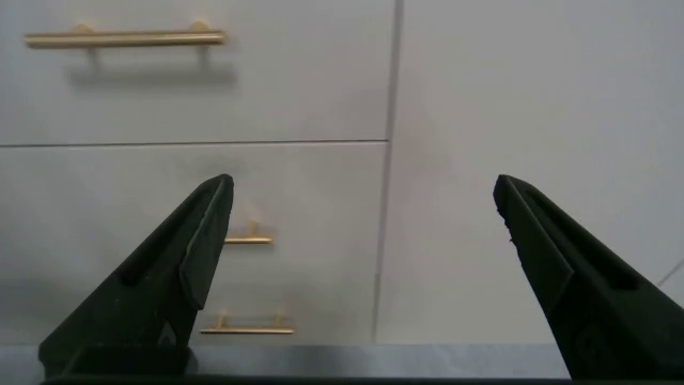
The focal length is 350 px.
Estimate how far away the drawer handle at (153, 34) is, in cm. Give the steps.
Physical span ≈ 13.3 cm
Endpoints: (24, 38), (223, 33)
Span in pixels = √((223 - 24)² + (38 - 33)²) = 199 px
Distance from the camera = focal length · physical span / span in pixels = 350 · 13.3 / 199 = 23.4 cm
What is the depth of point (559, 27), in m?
0.249
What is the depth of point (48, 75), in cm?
27.3
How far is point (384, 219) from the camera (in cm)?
39.6
